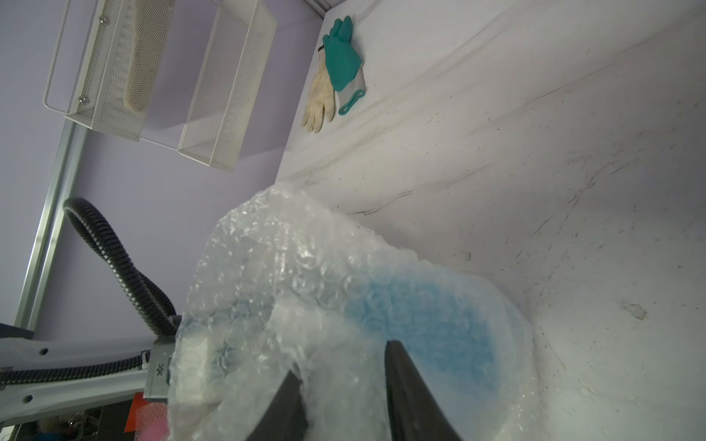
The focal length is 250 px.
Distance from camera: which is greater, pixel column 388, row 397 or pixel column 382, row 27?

pixel column 382, row 27

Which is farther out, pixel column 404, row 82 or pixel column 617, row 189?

pixel column 404, row 82

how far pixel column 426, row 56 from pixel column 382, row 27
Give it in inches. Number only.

6.1

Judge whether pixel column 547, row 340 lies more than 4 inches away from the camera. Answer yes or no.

yes

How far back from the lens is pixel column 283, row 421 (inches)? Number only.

2.4

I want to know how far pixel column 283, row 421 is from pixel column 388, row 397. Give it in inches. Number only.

1.6

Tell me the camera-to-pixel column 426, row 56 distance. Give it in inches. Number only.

15.3

